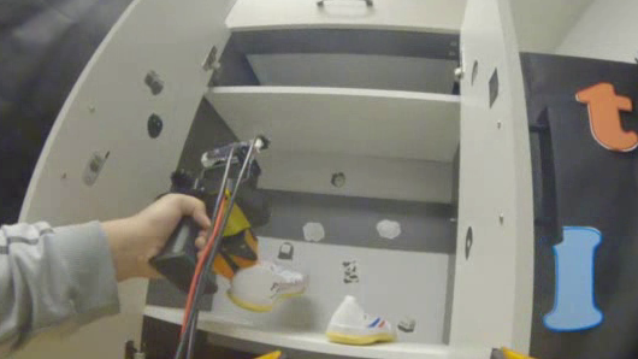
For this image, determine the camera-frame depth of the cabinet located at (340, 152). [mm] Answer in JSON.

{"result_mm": 905}

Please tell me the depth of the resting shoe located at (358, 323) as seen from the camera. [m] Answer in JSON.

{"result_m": 0.491}

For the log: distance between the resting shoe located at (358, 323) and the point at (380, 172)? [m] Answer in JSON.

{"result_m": 0.452}

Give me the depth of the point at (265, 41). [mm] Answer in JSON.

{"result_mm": 769}

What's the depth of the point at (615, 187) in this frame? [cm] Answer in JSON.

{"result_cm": 86.2}

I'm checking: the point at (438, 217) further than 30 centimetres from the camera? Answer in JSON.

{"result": true}

